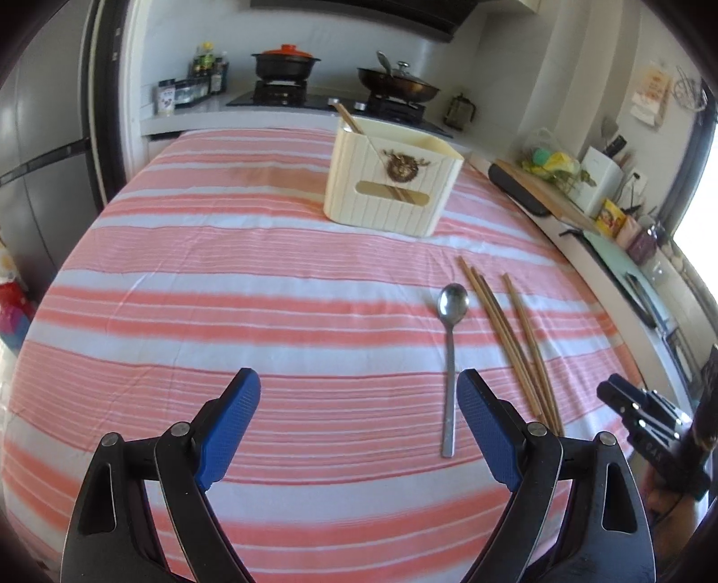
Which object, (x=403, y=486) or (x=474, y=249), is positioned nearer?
(x=403, y=486)

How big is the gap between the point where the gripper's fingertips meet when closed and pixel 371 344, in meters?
0.10

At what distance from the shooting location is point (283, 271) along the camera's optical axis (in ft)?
0.89

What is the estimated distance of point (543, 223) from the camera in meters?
0.52

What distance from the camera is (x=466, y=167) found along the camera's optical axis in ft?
2.42

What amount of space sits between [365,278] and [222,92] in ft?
3.75

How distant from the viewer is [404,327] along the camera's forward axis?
25.4 cm

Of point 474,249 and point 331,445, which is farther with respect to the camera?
point 474,249

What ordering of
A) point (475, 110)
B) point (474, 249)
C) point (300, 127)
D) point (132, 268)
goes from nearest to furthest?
point (132, 268), point (474, 249), point (300, 127), point (475, 110)

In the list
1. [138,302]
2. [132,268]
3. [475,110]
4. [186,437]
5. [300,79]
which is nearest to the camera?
[186,437]

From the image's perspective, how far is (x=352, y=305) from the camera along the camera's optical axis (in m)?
0.26

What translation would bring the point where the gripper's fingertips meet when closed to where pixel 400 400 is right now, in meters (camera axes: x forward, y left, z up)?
(0.072, -0.034, -0.045)

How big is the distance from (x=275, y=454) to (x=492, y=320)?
0.26 m

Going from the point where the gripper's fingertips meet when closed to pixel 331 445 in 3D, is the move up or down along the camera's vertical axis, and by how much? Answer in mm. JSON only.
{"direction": "down", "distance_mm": 66}

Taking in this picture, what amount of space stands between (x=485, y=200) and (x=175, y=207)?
0.61m

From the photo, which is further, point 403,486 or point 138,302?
point 138,302

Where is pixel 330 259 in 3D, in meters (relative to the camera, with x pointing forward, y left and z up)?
(0.298, 0.029, 0.040)

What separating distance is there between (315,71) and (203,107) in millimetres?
601

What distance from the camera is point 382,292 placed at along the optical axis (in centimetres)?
28.1

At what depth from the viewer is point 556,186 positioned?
771mm

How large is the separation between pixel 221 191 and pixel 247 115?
0.40 metres

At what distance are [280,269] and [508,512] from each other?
10.54 inches

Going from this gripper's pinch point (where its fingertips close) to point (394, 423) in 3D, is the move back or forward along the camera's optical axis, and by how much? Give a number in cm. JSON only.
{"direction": "forward", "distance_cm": 5.8}

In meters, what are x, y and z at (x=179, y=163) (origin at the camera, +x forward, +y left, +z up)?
(0.401, 0.335, 0.251)

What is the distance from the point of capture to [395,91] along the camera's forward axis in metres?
0.75

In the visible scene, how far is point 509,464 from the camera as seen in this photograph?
61 millimetres

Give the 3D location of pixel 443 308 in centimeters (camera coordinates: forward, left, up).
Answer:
(27.3, -8.8, -1.2)
